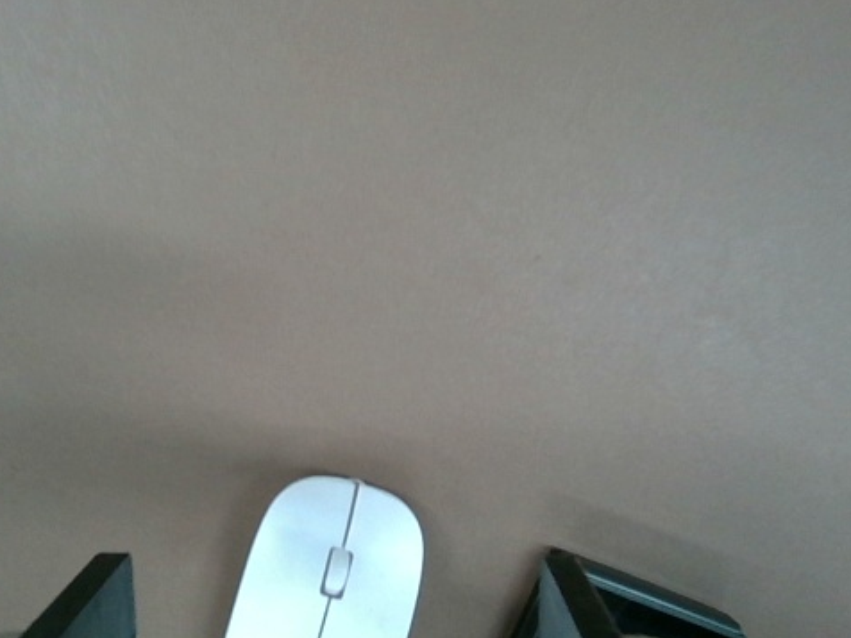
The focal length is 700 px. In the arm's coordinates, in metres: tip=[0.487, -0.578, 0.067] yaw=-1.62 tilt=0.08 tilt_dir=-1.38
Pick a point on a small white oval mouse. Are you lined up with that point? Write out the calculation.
Small white oval mouse: pixel (317, 615)
Spot straight below the gripper: (335, 529)
Gap right in the image ≈ -0.007 m
Gap up in the image ≈ -0.026 m
Image right, in the arm's axes = (cos(yaw), sin(yaw)) = (cos(-1.62), sin(-1.62)) = (-0.049, -0.999)
Image up, in the arm's axes = (-sin(yaw), cos(yaw)) = (0.999, -0.049)
Move = gap right · image right + gap up · image up = -0.007 · (-0.049, -0.999) + (-0.026) · (0.999, -0.049) = (-0.026, 0.008) m
New position = tip + move = (0.487, -0.578) + (-0.026, 0.008) = (0.461, -0.570) m
Length of the move = √((-0.026)² + 0.008²) = 0.027 m
Lined up (within 0.02 m)? 0.027 ≥ 0.02, so no
